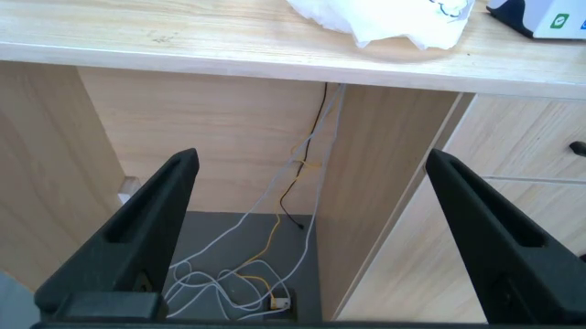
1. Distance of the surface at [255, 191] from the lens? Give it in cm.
About 119.5 cm
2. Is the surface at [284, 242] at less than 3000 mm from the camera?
Yes
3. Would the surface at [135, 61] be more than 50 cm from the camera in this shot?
No
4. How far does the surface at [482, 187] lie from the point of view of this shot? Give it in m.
About 0.107 m
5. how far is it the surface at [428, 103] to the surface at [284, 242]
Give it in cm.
About 92.1 cm
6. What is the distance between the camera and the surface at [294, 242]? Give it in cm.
About 122.6 cm
